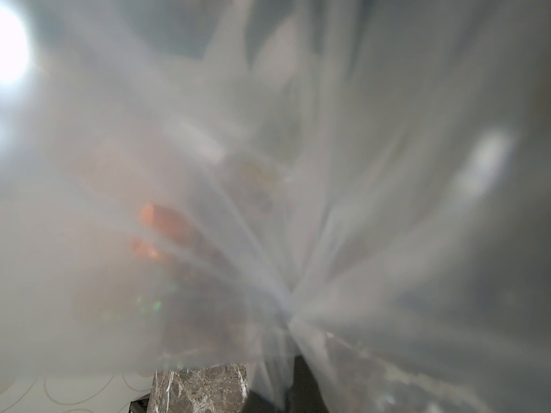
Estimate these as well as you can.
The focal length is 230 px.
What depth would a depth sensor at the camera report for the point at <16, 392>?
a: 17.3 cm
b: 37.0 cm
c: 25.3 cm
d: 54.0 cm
b

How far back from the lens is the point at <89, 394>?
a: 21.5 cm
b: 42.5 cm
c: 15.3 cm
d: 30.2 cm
b

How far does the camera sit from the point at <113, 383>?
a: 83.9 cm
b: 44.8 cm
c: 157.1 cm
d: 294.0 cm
b

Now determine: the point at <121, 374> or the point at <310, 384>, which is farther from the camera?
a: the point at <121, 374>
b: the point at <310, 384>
a

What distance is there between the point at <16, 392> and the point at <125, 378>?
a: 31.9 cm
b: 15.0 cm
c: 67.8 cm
b

